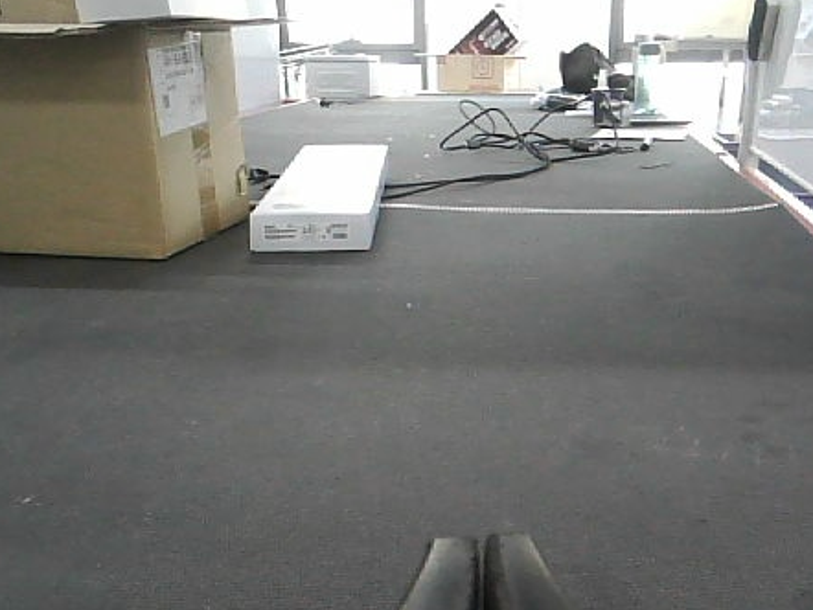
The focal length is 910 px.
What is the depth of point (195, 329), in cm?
80.8
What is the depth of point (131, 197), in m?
1.01
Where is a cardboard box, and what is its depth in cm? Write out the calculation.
Location: (78, 140)
Edges: (69, 28), (69, 254)
Apparent size = 254 − 28 = 226 px
True size ≈ 24.4 cm
Depth = focal length × true size ÷ apparent size = 910 × 24.4 ÷ 226 = 98.2 cm
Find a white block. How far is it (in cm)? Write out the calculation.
Location: (322, 204)
Edges: (263, 198), (379, 198)
Apparent size = 379 − 263 = 116 px
True size ≈ 14.4 cm
Depth = focal length × true size ÷ apparent size = 910 × 14.4 ÷ 116 = 113.0 cm
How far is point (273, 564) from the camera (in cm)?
46.3
